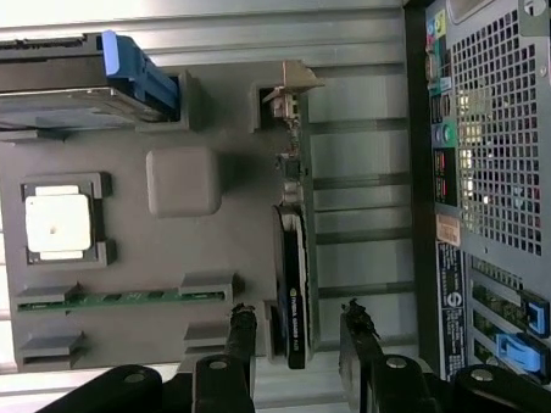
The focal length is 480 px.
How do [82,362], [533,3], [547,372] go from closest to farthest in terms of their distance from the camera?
[533,3] < [547,372] < [82,362]

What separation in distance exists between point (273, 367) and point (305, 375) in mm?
24

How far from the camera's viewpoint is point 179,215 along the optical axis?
0.651 ft

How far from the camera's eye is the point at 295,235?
263mm

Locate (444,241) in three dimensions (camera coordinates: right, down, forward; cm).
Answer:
(11.6, 2.4, 32.9)

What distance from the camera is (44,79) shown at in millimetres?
180

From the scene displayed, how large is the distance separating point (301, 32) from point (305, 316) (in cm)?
19.4

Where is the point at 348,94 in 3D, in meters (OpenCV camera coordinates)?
(0.052, -0.080, 0.337)

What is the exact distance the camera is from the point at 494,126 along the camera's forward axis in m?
0.239

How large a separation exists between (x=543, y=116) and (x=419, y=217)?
14.3 centimetres

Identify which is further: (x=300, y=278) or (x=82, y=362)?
(x=82, y=362)

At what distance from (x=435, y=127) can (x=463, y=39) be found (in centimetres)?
6.5

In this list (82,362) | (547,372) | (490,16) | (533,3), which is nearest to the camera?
(533,3)

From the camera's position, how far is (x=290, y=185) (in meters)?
0.268

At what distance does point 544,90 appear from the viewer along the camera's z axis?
0.630 ft

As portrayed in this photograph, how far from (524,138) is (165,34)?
9.48 inches

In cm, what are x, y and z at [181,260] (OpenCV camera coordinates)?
(-6.6, 3.7, 34.1)

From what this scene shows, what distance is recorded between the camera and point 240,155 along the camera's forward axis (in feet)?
1.098

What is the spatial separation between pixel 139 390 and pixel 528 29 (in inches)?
7.43

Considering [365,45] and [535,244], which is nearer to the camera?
[535,244]

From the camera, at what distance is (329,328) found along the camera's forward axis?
355mm

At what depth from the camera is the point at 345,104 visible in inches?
13.32
